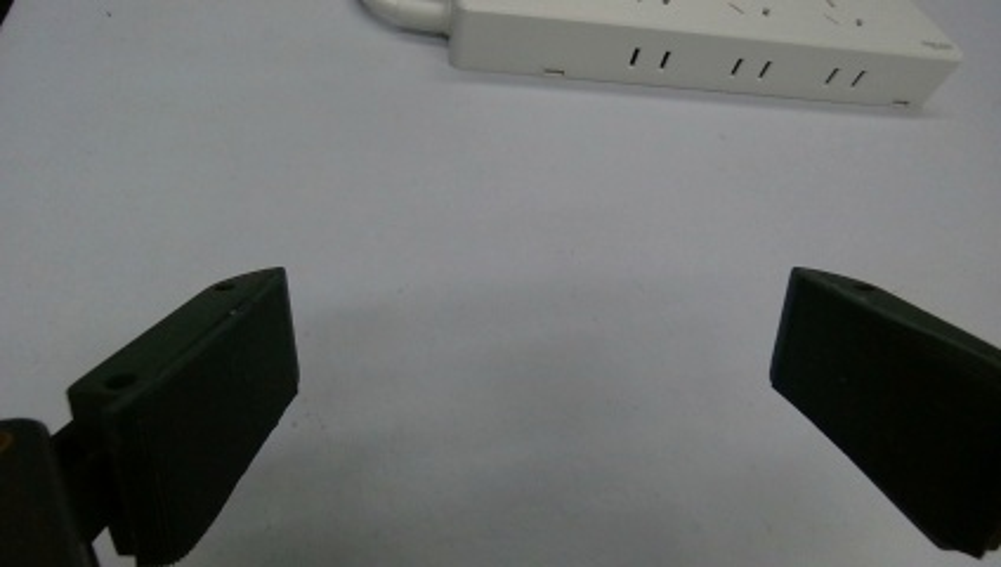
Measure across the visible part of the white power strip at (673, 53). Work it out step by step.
Real size ≈ 21.3 cm
Edges: (452, 53), (959, 53)
Size in the image = 959 − 452 = 507 px
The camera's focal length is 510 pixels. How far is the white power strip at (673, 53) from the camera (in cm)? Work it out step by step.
Distance from the camera = focal length × real size ÷ size in the image = 510 × 21.3 ÷ 507 = 21.4 cm
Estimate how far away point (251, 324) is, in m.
0.078
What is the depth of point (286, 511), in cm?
10.7
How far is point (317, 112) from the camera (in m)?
0.174
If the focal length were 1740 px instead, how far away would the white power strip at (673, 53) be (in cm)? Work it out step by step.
Distance from the camera = focal length × real size ÷ size in the image = 1740 × 21.3 ÷ 507 = 73.1 cm
